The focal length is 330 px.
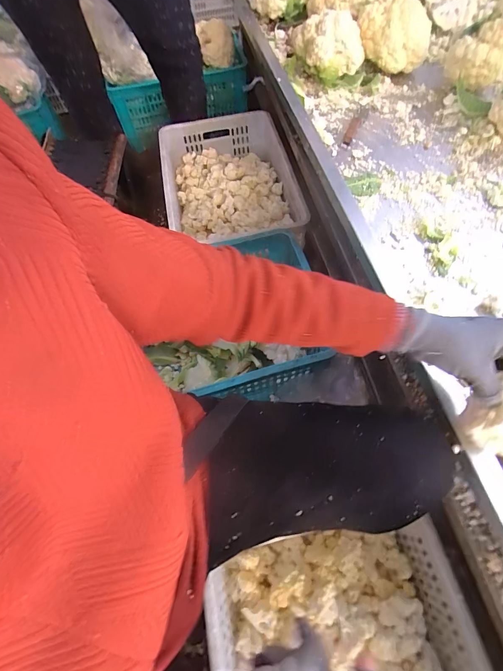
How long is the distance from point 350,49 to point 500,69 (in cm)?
35.3

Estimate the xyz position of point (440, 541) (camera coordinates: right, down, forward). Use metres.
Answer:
(0.291, 0.318, 0.512)

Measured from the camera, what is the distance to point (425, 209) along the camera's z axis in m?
0.666

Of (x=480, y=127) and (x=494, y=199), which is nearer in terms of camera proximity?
(x=494, y=199)

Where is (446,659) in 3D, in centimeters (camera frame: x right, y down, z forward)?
(30.2, 49.9, 51.9)

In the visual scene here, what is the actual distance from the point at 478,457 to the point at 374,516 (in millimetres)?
146

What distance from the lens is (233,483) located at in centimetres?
40.7

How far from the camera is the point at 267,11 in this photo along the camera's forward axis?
0.946 metres

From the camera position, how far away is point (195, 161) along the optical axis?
1.134m

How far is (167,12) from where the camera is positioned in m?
0.797

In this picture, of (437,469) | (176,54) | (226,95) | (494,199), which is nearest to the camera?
(437,469)

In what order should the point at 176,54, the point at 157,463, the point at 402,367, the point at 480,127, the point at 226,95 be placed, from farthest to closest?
the point at 226,95 → the point at 176,54 → the point at 480,127 → the point at 402,367 → the point at 157,463

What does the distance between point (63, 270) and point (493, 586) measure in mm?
527

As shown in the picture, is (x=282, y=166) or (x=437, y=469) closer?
(x=437, y=469)

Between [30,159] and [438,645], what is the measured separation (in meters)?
0.801

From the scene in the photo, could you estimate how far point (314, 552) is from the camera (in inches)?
23.06

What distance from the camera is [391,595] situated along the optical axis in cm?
57.1

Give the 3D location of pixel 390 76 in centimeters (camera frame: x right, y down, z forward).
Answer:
(37.0, -69.1, 85.3)

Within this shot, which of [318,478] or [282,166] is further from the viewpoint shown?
[282,166]

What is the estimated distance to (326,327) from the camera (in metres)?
0.373

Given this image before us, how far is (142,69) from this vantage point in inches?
44.72

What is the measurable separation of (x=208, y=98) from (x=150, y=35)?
0.504 meters

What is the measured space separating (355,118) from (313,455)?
0.825 meters
